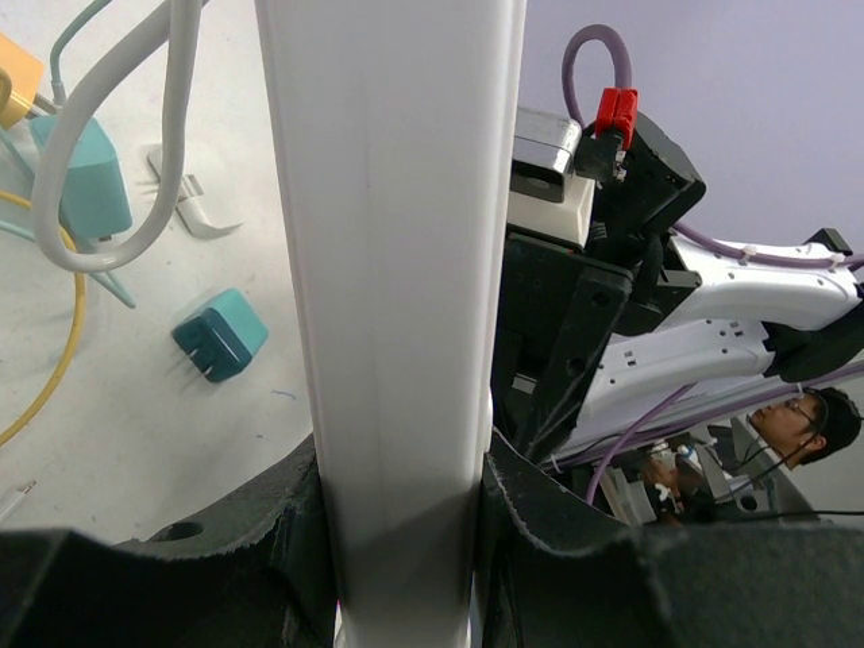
[request] From the viewpoint of someone facing the lens, which side is the teal plug at pixel (223,336) on when compared to the yellow plug at pixel (31,66), left or right?
[reply] left
[request] If the camera image were flipped horizontally, on which side of the teal plug at pixel (223,336) would the yellow plug at pixel (31,66) appear, right or left?
[reply] right
